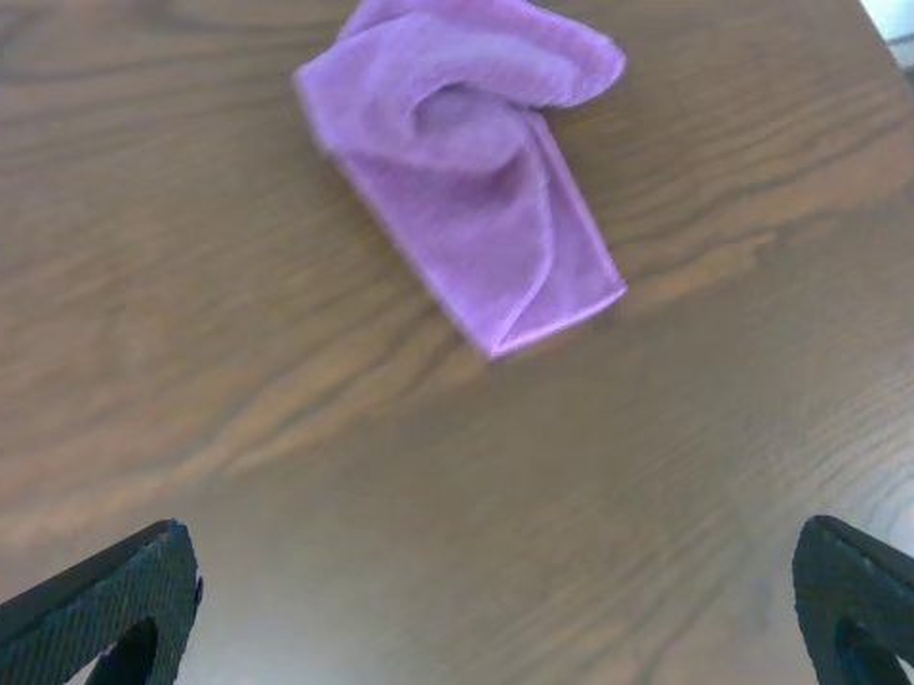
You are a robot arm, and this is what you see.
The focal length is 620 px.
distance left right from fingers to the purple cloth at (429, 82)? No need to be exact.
3 cm to the left

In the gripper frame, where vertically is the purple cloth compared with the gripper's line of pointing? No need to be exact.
6 cm up

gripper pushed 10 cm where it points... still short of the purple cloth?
Yes

